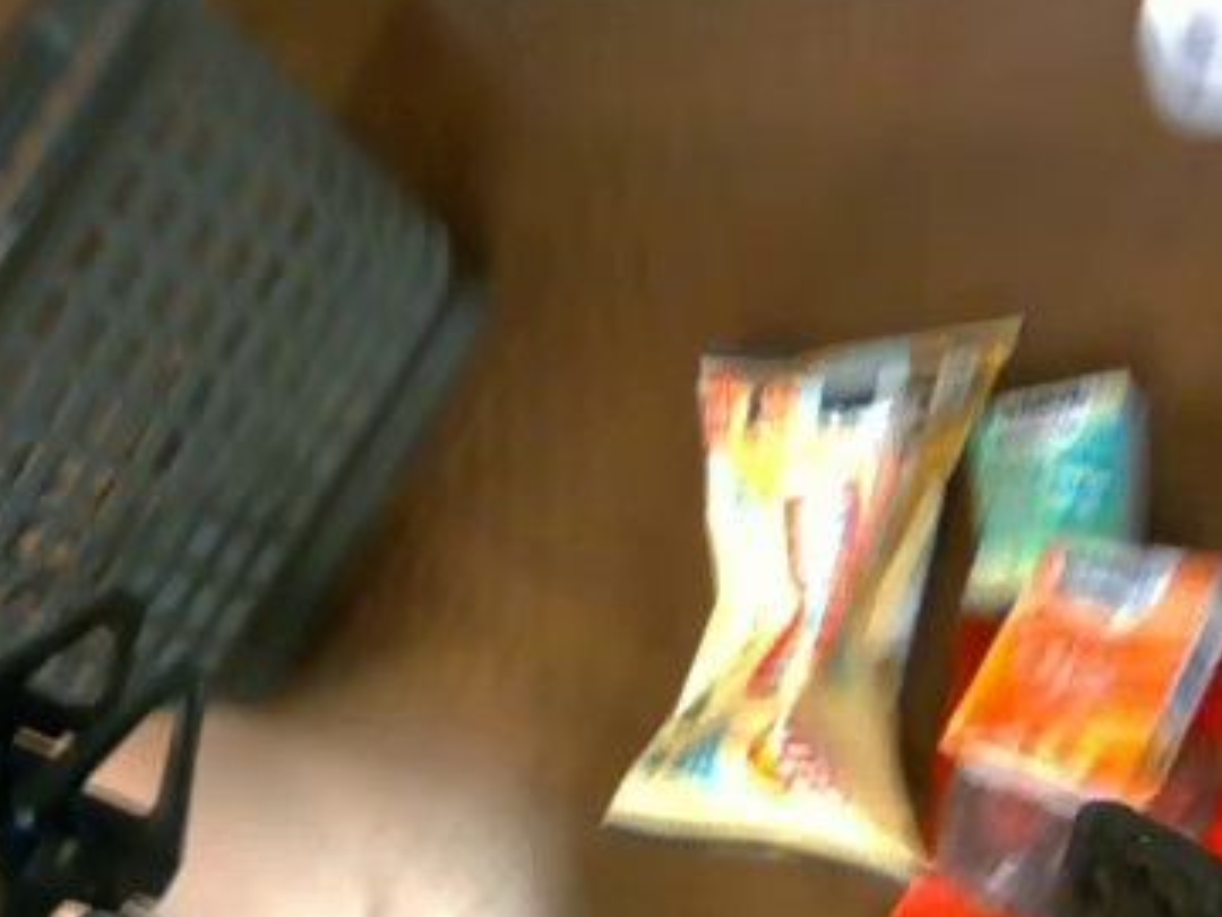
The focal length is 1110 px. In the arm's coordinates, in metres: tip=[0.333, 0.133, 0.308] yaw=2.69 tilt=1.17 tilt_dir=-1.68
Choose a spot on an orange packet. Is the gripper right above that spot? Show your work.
Orange packet: pixel (1115, 640)
Spot straight below the gripper: below the image
Error right in the image ≈ 0.013 m
Error up in the image ≈ 0.113 m
Image right, in the arm's axes = (cos(yaw), sin(yaw)) = (cos(2.69), sin(2.69)) = (-0.900, 0.436)
Image up, in the arm's axes = (-sin(yaw), cos(yaw)) = (-0.436, -0.900)
Move = error right · image right + error up · image up = 0.013 · (-0.900, 0.436) + 0.113 · (-0.436, -0.900) = (-0.061, -0.096) m
Goal = tip + move = (0.333, 0.133) + (-0.061, -0.096) = (0.272, 0.037) m
Distance to move = √((-0.061)² + (-0.096)²) = 0.114 m
Lined up (within 0.02 m)? 0.114 ≥ 0.02, so no
